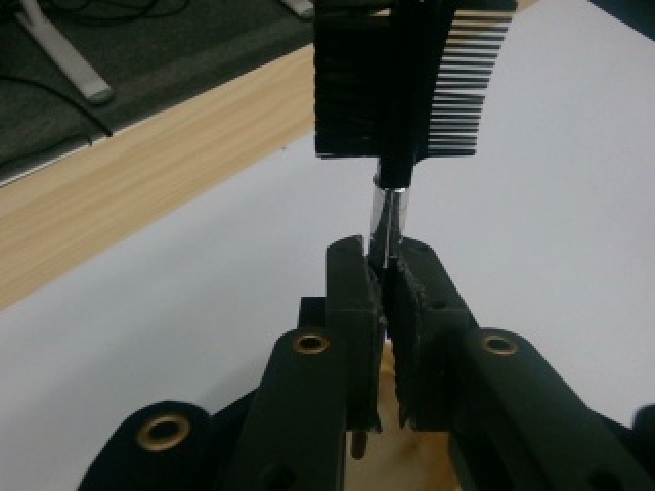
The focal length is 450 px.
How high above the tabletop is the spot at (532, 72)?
~0.0 cm
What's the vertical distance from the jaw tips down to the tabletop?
~14.4 cm
